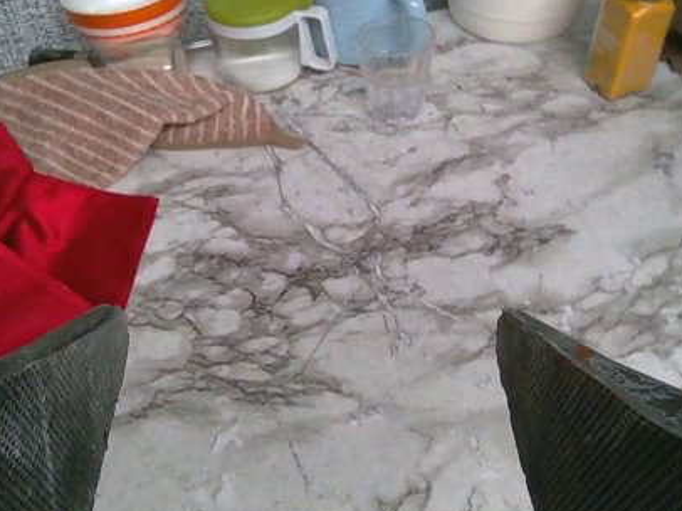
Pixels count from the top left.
**Question:** Do we move right or left to line up with the brown cloth at (83, 120)?
**Answer:** Left.

**Question:** Depth of the brown cloth at (83, 120) from the viewer in mm?
**Answer:** 531 mm.

